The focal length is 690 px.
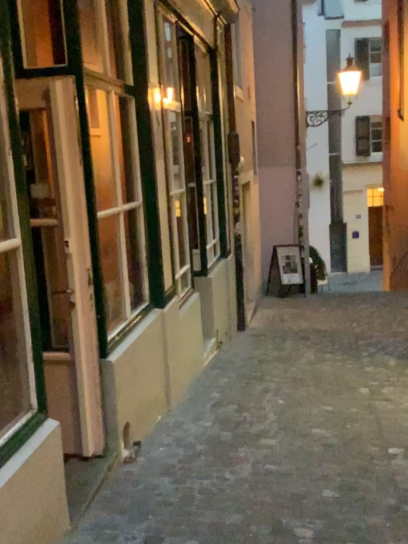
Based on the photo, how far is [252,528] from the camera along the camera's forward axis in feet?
10.2

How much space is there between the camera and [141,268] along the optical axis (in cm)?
472

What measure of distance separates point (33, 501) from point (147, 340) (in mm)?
1781

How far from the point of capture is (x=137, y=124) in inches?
188

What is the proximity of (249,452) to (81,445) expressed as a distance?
997 mm

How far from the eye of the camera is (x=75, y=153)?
362 cm

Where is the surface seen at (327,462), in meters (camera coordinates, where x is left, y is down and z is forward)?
(-0.71, 1.09, 3.97)

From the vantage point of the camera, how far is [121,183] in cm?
446

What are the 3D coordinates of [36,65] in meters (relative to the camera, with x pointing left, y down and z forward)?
(0.80, -0.98, 3.27)

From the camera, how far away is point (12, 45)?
285cm

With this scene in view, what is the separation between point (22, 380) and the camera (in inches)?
116

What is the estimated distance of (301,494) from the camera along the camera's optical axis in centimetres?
350

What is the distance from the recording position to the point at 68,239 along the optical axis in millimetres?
3612

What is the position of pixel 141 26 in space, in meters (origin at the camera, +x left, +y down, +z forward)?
(0.44, -1.73, 4.83)
